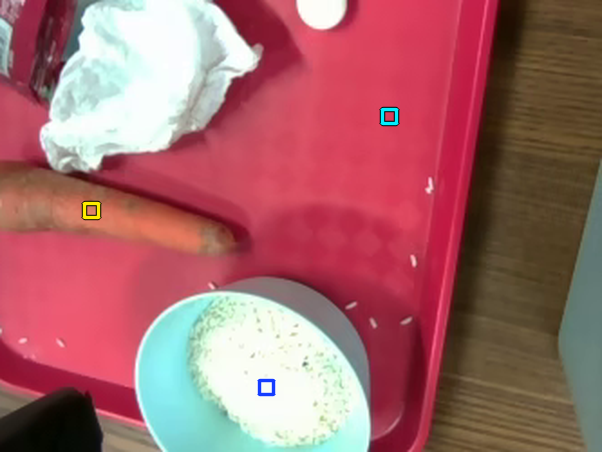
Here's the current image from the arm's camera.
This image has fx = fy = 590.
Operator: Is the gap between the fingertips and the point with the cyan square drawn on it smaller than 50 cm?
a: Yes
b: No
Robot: a
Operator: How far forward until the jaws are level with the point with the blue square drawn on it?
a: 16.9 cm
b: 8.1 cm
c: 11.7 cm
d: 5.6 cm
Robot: a
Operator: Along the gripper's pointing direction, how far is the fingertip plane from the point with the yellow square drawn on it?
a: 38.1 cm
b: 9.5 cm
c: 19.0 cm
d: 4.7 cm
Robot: c
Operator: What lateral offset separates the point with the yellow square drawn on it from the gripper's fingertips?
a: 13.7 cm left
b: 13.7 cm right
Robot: a
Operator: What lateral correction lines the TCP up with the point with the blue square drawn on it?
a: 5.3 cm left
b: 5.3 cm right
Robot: a
